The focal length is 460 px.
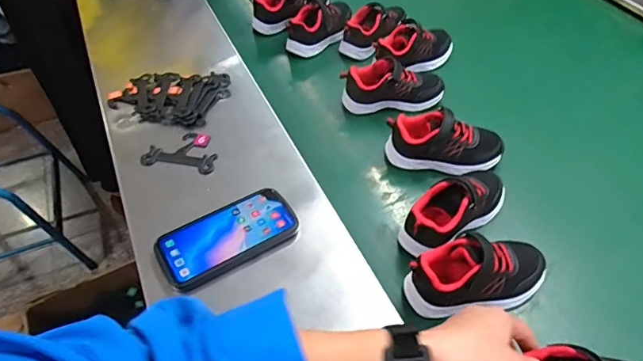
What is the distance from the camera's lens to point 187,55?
1171mm

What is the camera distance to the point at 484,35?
1.037 m

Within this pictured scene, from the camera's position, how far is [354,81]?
2.332 feet

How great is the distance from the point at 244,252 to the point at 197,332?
0.719ft

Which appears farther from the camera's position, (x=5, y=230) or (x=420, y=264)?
(x=5, y=230)

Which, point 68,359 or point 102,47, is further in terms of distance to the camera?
point 102,47

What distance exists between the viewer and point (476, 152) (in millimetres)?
637

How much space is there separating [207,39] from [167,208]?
27.06 inches

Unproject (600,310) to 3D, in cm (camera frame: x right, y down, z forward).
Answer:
(32.0, 15.0, 52.1)

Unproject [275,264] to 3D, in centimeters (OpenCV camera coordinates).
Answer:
(-5.3, 9.8, 53.8)

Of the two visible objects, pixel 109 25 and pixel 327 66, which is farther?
pixel 109 25

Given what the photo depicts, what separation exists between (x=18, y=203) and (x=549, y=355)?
1.231 m

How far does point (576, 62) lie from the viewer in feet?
3.144

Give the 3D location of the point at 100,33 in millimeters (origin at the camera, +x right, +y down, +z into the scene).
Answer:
(-543, -361, 1155)

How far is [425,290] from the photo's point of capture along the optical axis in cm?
49.4

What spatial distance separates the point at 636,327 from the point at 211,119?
0.621 metres

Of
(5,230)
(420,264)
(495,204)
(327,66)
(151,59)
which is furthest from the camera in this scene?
(5,230)

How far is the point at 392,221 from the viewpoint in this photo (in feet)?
1.961

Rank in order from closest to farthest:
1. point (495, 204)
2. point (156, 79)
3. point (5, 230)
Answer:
point (495, 204), point (156, 79), point (5, 230)

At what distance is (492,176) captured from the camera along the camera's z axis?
23.84 inches

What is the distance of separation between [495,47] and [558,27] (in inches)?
5.41

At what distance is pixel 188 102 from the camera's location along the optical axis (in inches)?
28.57

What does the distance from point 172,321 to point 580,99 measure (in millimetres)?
836
